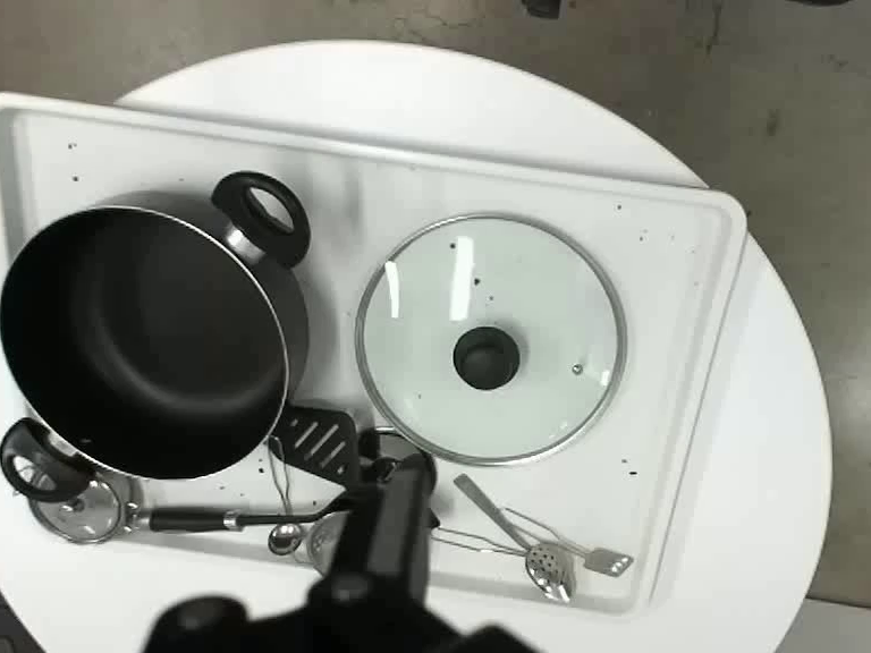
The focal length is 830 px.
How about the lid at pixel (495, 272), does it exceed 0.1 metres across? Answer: Yes.
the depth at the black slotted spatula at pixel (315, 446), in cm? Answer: 81.4 centimetres.
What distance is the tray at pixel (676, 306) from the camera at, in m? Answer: 0.734 metres.
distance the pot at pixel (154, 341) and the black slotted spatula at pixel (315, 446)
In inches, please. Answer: 7.3 inches.
